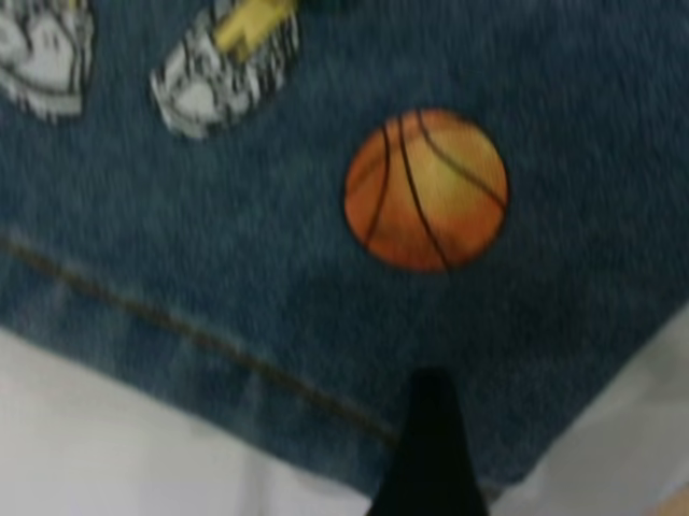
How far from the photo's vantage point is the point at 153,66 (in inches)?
3.91

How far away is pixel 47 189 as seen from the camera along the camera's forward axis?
105 mm

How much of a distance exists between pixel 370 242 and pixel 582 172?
34 mm

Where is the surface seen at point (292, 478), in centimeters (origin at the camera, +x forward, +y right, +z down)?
(12.2, -1.1, 4.0)

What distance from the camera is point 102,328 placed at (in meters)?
0.111

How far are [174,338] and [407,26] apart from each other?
6.2cm

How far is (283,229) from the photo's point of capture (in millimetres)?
106

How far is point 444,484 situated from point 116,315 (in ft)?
0.196

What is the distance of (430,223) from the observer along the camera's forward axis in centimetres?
10.5

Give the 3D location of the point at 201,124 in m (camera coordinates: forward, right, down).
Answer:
(0.102, -0.023, -0.022)

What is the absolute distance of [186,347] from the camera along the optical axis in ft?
0.367

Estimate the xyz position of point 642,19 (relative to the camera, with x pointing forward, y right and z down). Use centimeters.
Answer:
(9.6, 4.2, -3.5)

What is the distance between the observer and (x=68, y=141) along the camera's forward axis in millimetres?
103

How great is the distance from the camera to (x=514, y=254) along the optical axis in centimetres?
10.6

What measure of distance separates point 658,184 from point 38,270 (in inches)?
3.91

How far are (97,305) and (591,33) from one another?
8.8 centimetres

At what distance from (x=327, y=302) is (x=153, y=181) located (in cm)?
3.4

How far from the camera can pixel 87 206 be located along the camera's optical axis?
4.17 inches
